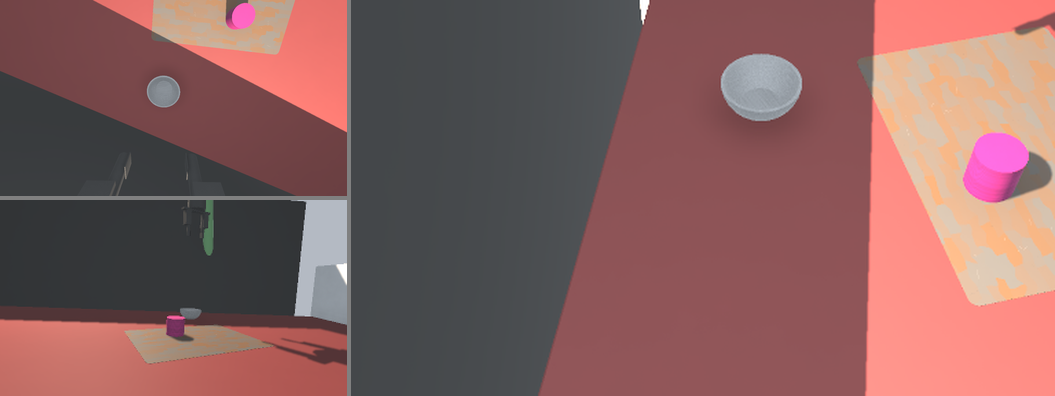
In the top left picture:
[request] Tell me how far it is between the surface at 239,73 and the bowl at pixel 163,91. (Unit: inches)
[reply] 7.8 in
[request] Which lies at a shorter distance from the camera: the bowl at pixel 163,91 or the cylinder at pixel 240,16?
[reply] the cylinder
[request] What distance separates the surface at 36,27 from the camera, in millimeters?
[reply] 388 mm
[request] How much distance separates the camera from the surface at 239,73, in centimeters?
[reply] 42.2 cm
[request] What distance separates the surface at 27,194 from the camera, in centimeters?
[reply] 34.9 cm
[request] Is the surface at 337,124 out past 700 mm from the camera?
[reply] no
